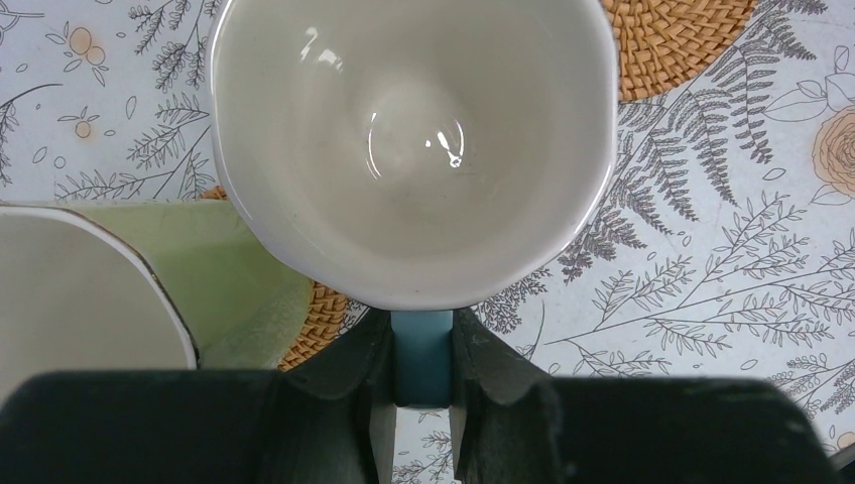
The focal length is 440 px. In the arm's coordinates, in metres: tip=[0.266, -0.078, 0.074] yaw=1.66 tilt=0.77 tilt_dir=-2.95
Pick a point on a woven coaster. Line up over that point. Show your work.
Woven coaster: at (675, 34)
Where the gripper would land: (423, 301)
Gap right in the image ≈ 0.102 m
Gap up in the image ≈ 0.104 m
Image right, in the arm's axes = (cos(yaw), sin(yaw)) = (cos(1.66), sin(1.66)) = (-0.089, 0.996)
Image up, in the arm's axes = (-sin(yaw), cos(yaw)) = (-0.996, -0.089)
Move = gap right × image right + gap up × image up = 0.102 × (-0.089, 0.996) + 0.104 × (-0.996, -0.089) = (-0.113, 0.092) m
Goal = tip + move = (0.266, -0.078) + (-0.113, 0.092) = (0.153, 0.014) m
Length of the move = √((-0.113)² + 0.092²) = 0.146 m
Lined up already (within 0.02 m)? 0.146 ≥ 0.02, so no
